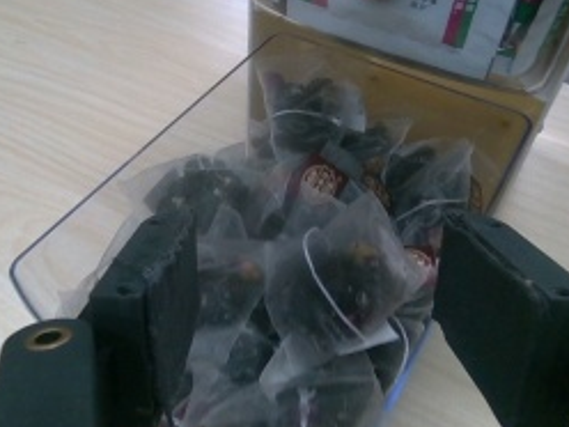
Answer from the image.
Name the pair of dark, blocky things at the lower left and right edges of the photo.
Gripper jaws

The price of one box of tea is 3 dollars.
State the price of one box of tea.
3 dollars

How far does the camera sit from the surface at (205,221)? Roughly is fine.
18cm.

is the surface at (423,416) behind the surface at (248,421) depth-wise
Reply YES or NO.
YES.

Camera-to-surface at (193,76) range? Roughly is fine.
37cm.

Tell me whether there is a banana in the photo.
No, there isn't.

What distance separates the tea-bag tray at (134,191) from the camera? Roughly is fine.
18cm.

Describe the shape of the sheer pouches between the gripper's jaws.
They are roughly pyramid-shaped.

